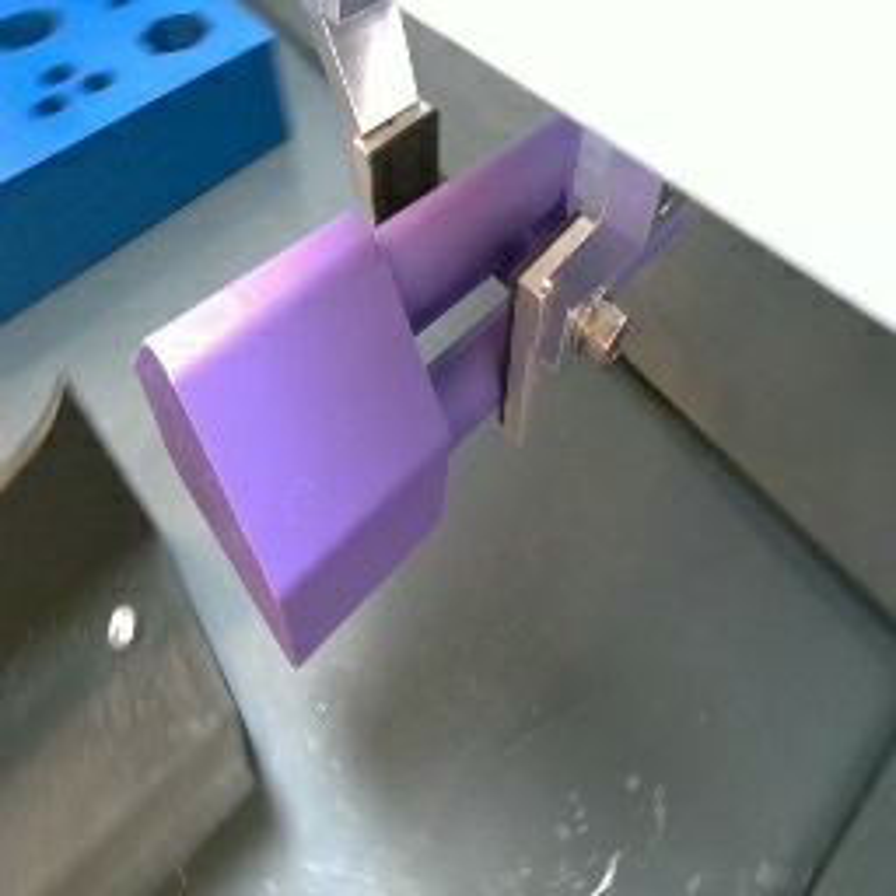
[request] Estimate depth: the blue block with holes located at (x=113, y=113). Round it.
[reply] 29 cm
